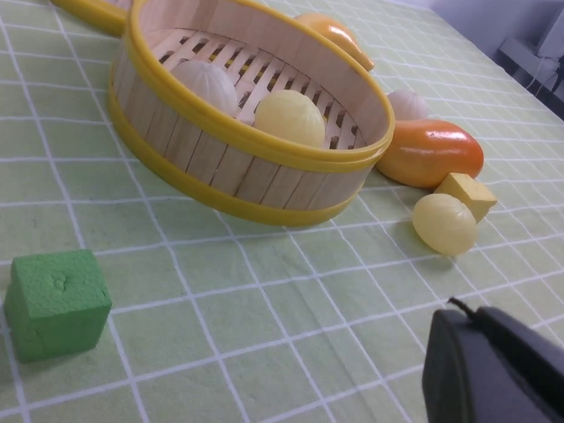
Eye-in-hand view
Tapping the green cube at [57, 298] on its right side as the camera sees it: will that move the green cube at [57, 298] away from the yellow bun at [443, 218]? Format: JSON
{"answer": "yes"}
If y counts upward from the bottom of the image, does max(y of the green cube at [57, 298], y of the yellow bun at [443, 218]) equal the y of the green cube at [57, 298]? Format: JSON
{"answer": "no"}
To pass between the yellow bun at [443, 218] and the green cube at [57, 298] without going around either, which side of the green cube at [57, 298] should the fingers skim past, left or right? Format: JSON
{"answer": "right"}
Would the yellow bun at [443, 218] need a longer hook than the green cube at [57, 298] to pull it in to the camera? Format: JSON
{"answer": "yes"}
